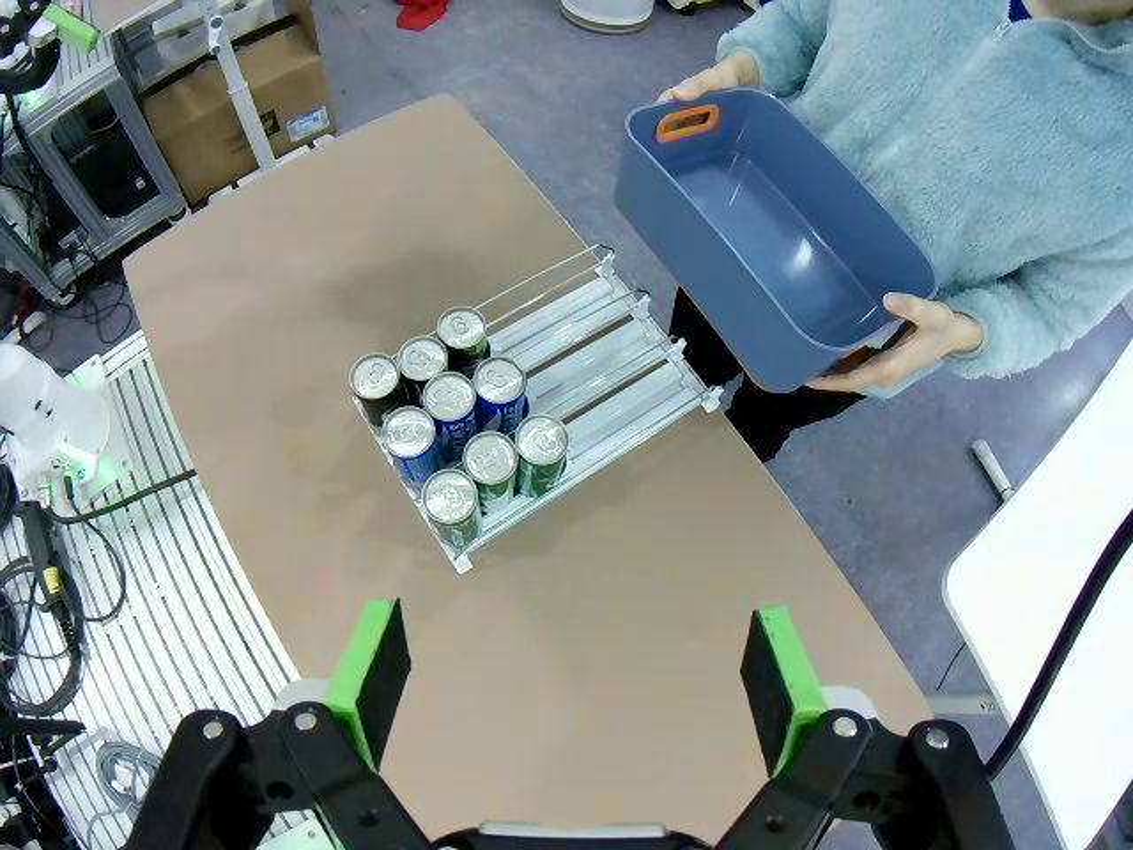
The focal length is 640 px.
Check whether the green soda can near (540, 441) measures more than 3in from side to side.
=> no
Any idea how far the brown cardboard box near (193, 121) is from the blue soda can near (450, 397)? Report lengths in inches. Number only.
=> 65.7
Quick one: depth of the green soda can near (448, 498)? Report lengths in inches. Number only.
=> 22.6
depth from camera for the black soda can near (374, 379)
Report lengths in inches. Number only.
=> 24.6
